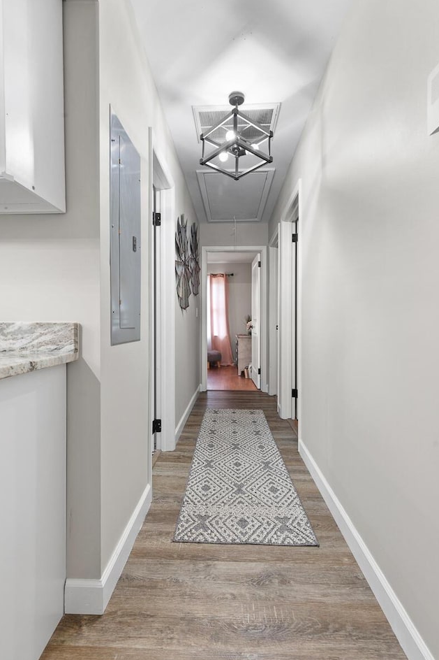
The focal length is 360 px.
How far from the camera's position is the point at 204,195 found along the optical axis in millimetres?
3954

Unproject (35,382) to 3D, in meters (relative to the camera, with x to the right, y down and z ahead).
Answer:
(-0.54, 0.15, 1.05)

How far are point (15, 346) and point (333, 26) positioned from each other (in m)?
2.07

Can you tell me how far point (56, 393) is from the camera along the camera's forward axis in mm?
1171

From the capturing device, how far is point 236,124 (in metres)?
2.21

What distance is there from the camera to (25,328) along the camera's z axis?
1.19 m

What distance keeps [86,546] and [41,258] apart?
100cm

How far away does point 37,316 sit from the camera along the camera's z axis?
1.22m

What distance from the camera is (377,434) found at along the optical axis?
4.42ft

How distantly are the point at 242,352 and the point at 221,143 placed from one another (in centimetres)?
438

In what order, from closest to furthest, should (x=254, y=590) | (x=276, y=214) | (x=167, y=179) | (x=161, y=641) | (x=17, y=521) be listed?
(x=17, y=521)
(x=161, y=641)
(x=254, y=590)
(x=167, y=179)
(x=276, y=214)

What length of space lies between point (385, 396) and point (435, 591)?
565 mm

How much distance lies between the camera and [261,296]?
198 inches

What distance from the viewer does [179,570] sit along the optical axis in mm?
1449

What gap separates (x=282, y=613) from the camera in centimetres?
123

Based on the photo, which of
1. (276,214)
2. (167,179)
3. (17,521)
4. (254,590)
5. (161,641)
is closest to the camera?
(17,521)

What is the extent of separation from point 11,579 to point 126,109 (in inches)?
68.0

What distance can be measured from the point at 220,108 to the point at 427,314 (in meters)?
2.13

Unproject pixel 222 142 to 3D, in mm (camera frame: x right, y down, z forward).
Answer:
(22, -1460, 2810)

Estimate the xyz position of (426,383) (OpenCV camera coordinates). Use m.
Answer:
(0.59, 0.15, 1.02)

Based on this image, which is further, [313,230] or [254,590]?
[313,230]

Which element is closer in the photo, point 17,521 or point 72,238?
point 17,521

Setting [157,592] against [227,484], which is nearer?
[157,592]
